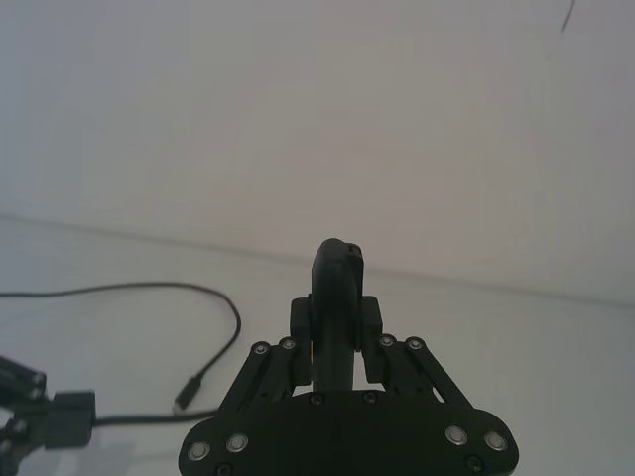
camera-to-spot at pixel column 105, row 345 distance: 15.1 inches.
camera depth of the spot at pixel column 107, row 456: 10.8 inches.
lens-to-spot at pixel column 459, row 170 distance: 18.7 inches.
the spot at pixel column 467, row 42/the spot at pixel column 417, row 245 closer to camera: The spot at pixel column 467, row 42.
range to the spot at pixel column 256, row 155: 20.6 inches.
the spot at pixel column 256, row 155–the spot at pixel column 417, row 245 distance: 9.8 inches.
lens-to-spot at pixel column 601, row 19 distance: 15.2 inches.
